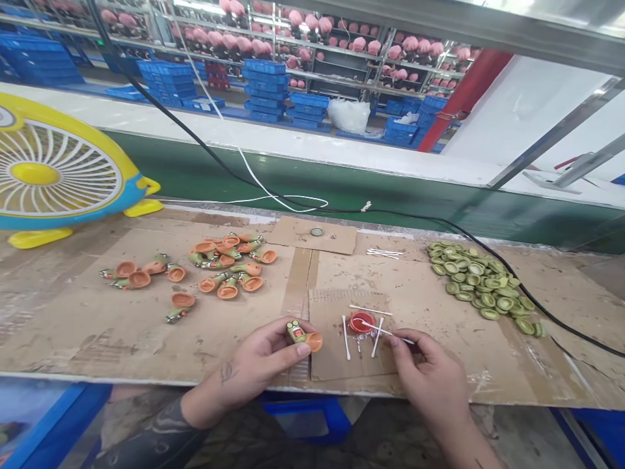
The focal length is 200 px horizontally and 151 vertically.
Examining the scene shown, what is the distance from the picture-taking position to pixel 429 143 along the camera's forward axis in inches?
62.85

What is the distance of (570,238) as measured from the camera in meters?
0.619

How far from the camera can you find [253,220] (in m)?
0.506

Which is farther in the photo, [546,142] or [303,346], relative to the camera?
[546,142]

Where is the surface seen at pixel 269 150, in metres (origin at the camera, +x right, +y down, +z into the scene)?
(-0.170, -0.443, 0.828)

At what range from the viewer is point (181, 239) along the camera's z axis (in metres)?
0.435

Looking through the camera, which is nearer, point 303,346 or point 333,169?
point 303,346

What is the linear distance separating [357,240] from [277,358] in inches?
13.53

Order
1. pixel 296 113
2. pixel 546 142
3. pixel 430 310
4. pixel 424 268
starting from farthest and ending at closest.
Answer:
pixel 296 113, pixel 546 142, pixel 424 268, pixel 430 310

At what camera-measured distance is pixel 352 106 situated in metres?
2.874

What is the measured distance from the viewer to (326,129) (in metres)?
3.148

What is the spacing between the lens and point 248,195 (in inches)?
22.44

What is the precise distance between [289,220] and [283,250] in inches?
4.47

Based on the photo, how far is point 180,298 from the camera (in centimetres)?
33.4

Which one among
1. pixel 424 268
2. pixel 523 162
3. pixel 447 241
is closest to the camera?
pixel 424 268

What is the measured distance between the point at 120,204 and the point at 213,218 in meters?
0.167

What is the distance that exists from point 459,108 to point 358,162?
4.320ft

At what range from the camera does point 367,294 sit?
377 mm

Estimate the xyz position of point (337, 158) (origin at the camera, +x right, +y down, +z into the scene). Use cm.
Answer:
(10.7, -42.1, 85.0)

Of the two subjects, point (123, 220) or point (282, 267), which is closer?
point (282, 267)

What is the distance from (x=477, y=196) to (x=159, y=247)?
1.084 meters

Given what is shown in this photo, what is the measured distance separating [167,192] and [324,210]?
425 mm

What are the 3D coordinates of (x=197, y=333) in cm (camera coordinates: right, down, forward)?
(-17.1, 19.6, 31.4)
